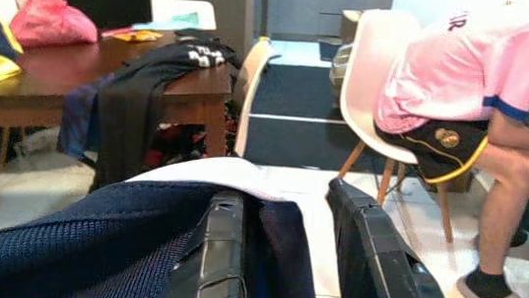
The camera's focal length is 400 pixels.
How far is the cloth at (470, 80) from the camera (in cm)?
103.5
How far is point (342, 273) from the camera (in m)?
0.090
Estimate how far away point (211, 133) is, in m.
0.838
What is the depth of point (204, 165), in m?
0.105
